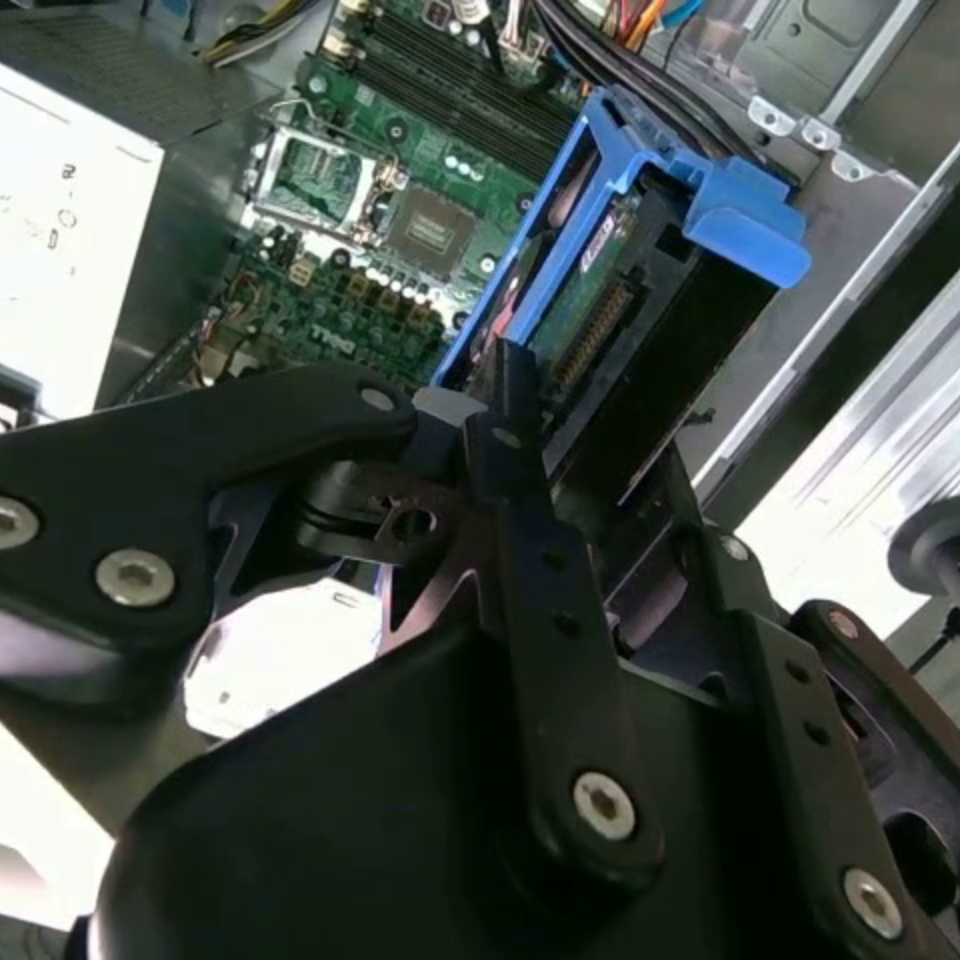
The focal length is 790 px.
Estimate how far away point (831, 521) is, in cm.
53.4
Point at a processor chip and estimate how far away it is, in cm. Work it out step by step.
Location: (433, 231)
Edges: (396, 212), (463, 251)
Apparent span = √((463 − 396)² + (251 − 212)²) = 78 px
Physical span ≈ 4.1 cm
Distance = focal length × physical span ÷ apparent span = 790 × 4.1 ÷ 78 = 41.5 cm
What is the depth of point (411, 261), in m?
0.431
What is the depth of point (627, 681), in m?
0.089
